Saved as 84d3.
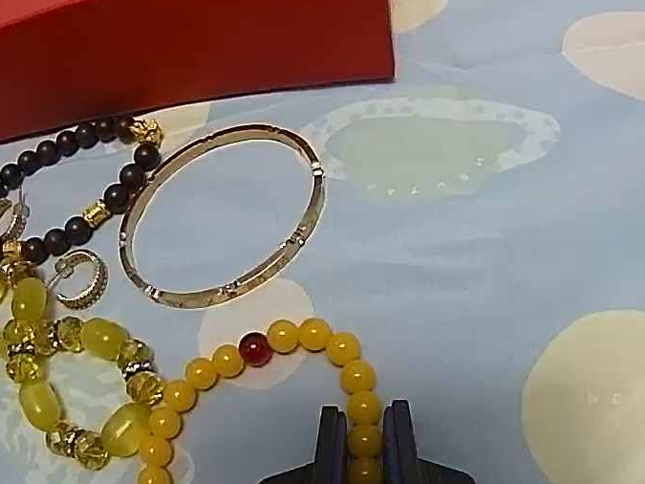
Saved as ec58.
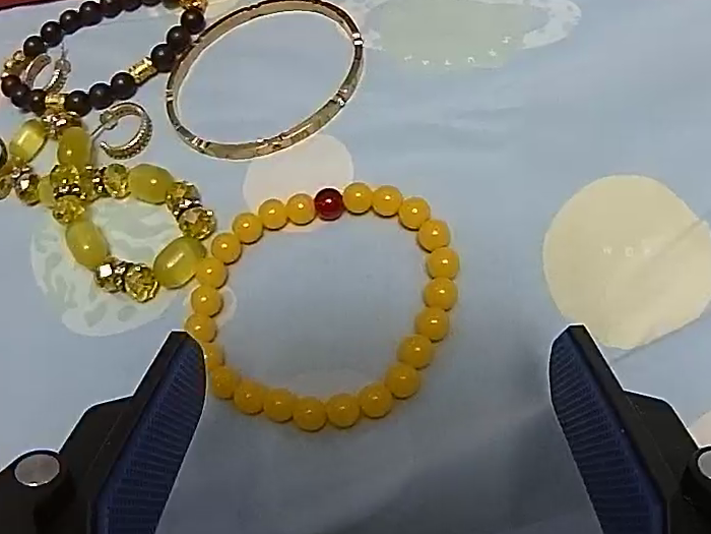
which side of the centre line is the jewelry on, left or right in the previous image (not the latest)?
left
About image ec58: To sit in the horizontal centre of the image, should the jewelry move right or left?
right
